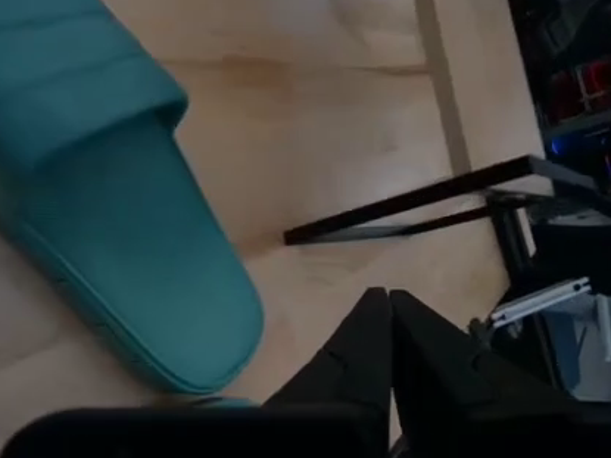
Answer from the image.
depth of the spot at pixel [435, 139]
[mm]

about 601mm

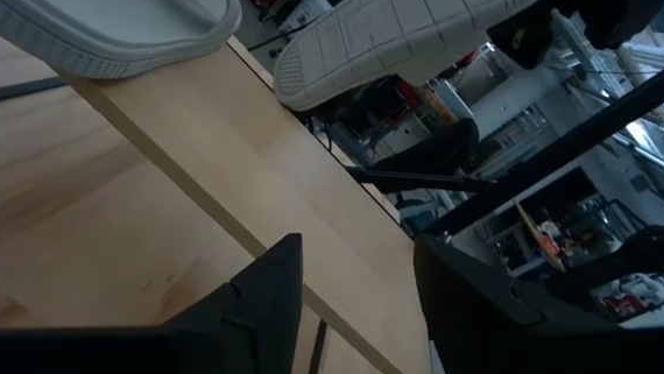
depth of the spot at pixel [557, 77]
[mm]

about 3644mm

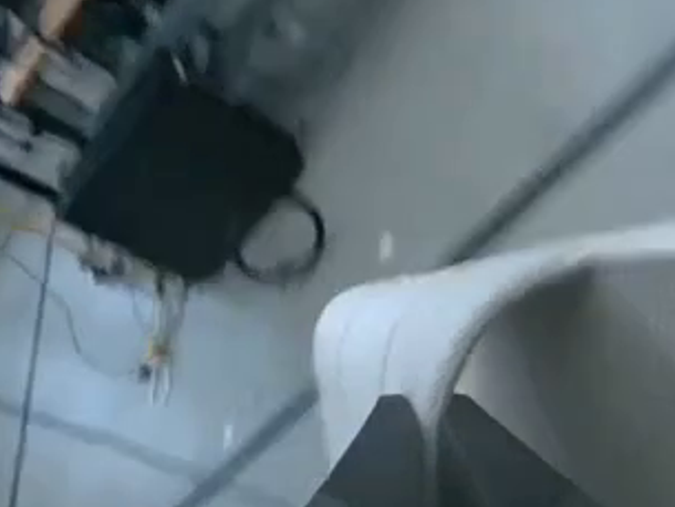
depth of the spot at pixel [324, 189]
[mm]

about 2319mm

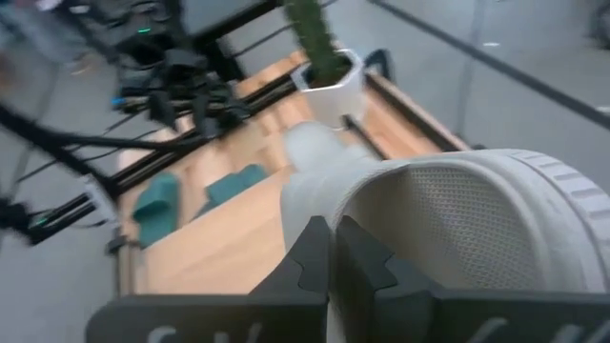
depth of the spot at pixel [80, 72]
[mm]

about 4213mm

